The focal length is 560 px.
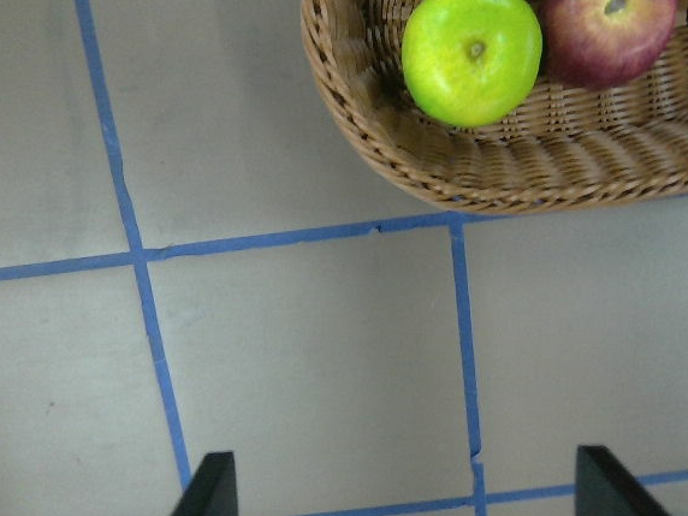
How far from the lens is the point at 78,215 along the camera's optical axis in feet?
1.368

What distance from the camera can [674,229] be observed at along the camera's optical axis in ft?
1.337

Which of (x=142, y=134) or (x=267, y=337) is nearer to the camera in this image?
(x=142, y=134)

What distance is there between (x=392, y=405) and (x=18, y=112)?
0.351 metres

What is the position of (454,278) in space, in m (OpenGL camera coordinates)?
(0.083, -0.015, -0.421)

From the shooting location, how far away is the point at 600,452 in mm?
135

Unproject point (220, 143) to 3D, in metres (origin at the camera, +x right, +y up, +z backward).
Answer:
(-0.088, 0.082, -0.403)

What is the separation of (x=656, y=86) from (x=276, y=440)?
387mm

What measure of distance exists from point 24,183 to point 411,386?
1.071 ft

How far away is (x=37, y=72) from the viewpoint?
0.395 meters

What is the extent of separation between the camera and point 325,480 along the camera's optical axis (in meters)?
0.460

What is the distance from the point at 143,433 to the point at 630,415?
0.391 metres

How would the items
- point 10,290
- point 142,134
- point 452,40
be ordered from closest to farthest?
point 452,40 < point 142,134 < point 10,290

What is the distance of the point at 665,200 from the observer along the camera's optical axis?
0.403 metres

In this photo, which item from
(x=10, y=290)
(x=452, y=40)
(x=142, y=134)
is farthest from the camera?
(x=10, y=290)

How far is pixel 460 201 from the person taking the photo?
1.118 ft

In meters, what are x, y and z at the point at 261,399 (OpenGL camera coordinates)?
(-0.065, -0.113, -0.446)

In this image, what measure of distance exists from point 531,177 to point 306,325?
7.75 inches

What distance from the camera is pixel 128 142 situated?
404 mm

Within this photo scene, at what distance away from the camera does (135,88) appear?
1.300ft

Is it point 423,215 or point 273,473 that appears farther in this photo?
point 273,473

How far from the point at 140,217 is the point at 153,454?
0.637ft
